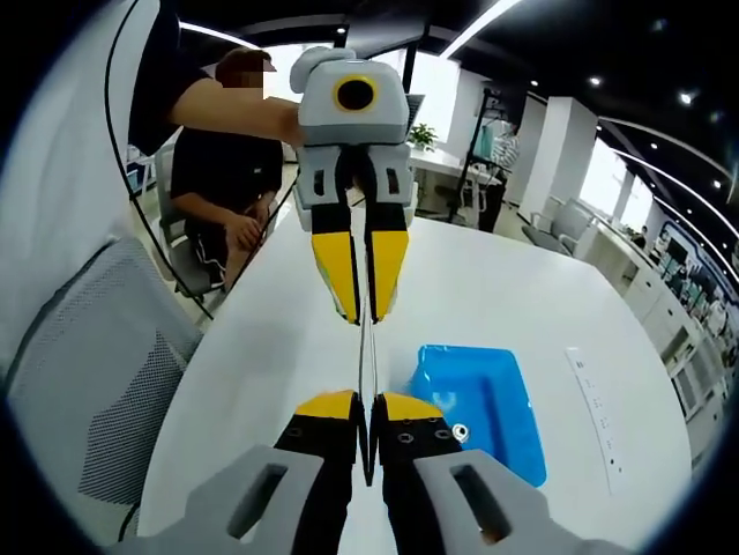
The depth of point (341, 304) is 4.5 inches.
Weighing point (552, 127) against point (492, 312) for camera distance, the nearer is point (492, 312).
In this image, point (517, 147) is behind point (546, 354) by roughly 60.4 inches.
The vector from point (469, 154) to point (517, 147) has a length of 36.5 inches.
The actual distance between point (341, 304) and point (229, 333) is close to 9.1 inches.
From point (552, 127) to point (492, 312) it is 174.5 inches.
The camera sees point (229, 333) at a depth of 10.5 inches.
